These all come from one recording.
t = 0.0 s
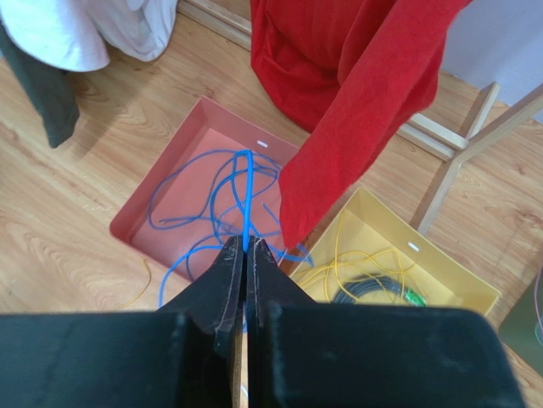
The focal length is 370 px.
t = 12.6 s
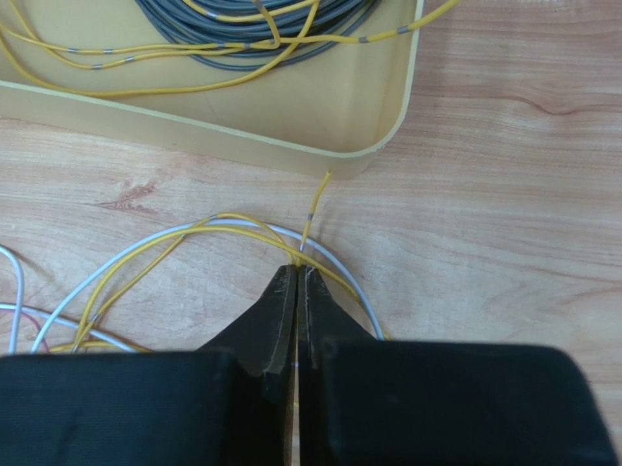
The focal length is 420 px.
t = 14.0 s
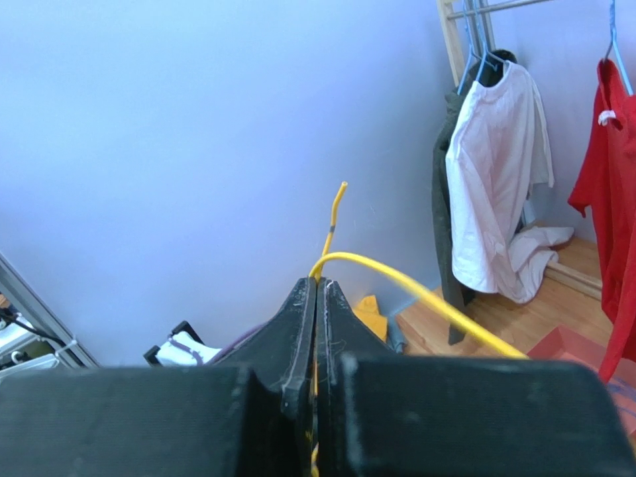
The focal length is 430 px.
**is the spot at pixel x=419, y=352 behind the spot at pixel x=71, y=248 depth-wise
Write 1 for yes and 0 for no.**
1

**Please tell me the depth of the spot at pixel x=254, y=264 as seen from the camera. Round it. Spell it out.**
Thirty-five inches.

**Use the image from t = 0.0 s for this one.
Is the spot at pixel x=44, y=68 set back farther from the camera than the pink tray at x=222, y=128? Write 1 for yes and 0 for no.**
0

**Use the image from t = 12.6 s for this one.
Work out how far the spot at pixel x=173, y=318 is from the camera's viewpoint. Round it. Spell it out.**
Six inches.

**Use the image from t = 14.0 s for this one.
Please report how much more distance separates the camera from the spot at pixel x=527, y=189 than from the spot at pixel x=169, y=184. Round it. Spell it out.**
Seven inches.

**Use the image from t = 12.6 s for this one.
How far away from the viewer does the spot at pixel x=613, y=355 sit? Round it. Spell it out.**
Six inches.

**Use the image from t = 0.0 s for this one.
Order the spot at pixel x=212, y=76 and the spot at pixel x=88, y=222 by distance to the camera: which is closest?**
The spot at pixel x=88, y=222.

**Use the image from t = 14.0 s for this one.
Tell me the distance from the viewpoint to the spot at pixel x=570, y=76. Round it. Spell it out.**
Thirty-two inches.

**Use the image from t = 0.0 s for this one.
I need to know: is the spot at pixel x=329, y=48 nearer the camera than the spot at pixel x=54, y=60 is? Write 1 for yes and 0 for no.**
0

